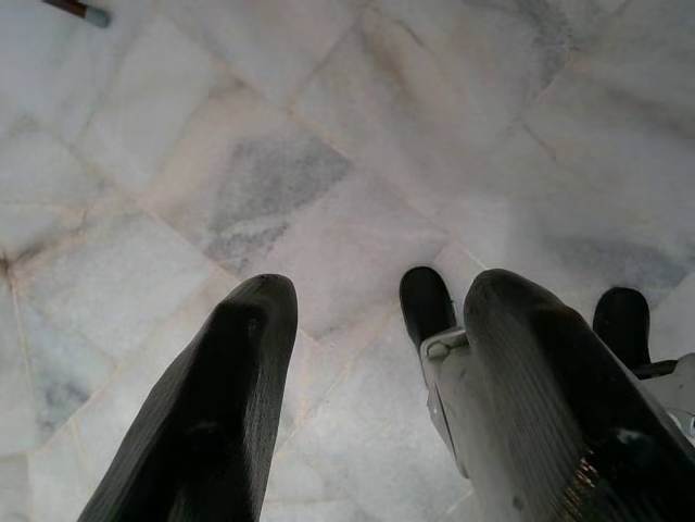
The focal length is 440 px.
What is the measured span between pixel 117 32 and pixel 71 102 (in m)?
0.138

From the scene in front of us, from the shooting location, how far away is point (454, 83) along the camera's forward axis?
65.1cm

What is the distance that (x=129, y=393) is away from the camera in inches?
27.93

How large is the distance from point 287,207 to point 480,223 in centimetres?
29.1

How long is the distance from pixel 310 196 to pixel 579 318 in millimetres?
617

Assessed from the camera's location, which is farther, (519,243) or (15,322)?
(15,322)

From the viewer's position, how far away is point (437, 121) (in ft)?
2.147

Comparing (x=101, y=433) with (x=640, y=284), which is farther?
(x=101, y=433)

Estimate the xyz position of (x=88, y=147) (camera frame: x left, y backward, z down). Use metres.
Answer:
(0.427, -0.713, -0.183)

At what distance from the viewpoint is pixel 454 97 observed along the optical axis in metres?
0.652

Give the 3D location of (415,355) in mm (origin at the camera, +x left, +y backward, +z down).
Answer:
(-97, -659, 142)

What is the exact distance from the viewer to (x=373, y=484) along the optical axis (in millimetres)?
667

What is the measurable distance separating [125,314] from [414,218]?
485 millimetres

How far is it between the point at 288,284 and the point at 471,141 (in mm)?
606

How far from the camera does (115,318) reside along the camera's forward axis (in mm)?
711

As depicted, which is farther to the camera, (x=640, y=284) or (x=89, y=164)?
(x=89, y=164)

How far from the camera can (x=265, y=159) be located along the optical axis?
0.681 metres

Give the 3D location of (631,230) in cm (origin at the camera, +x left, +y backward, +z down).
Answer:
(-40.3, -62.9, -4.3)

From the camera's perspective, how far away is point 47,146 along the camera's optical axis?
2.365ft

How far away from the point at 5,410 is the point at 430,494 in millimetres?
707

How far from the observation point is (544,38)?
2.097ft
